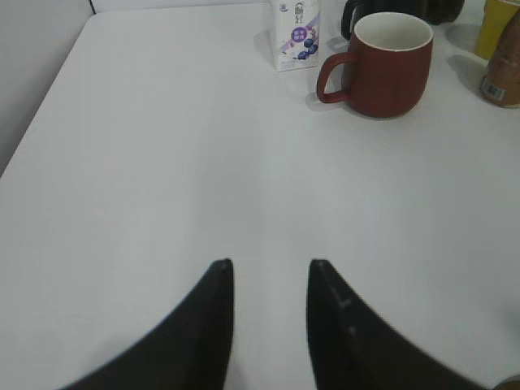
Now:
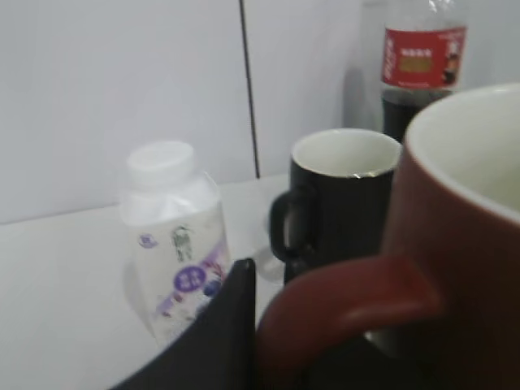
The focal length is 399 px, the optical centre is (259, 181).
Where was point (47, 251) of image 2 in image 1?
[208, 25]
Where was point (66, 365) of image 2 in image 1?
[233, 72]
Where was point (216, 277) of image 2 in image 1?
[311, 36]
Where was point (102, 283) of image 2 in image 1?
[243, 43]
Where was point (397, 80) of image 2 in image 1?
out of view
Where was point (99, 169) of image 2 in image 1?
out of view
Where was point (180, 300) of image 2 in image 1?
[292, 45]
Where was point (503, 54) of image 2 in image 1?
out of view
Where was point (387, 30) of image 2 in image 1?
out of view
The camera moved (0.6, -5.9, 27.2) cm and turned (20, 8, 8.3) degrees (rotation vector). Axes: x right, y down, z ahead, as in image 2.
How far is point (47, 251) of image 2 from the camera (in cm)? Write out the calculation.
Same point in image 1: (208, 25)
Lens distortion: small
With the camera's turn undone = (208, 25) rotated by (-20, -8, -8.3) degrees = (143, 181)
Disparity in x = 143 − 47 = 96 px
Pixels from centre = 143 − 259 = -116 px
Depth = (focal length × move right − pixels from centre × move ahead) ÷ disparity = (399 × 0.6 − (-116) × 27.2) ÷ 96 = (239.4 − (-3155.2)) ÷ 96 = 3394.6 ÷ 96 = 35.4 cm
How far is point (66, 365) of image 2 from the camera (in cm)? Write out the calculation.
Same point in image 1: (233, 72)
Lens distortion: small
With the camera's turn undone = (233, 72) rotated by (-20, -8, -8.3) degrees = (172, 222)
Disparity in y = 222 − 365 = -143 px
Pixels from centre = 222 − 181 = 41 px
Depth = (focal length × move down − pixels from centre × move ahead) ÷ disparity = (399 × (-5.9) − 41 × 27.2) ÷ (-143) = (-2354.1 − 1115.2) ÷ (-143) = -3469.3 ÷ (-143) = 24.3 cm
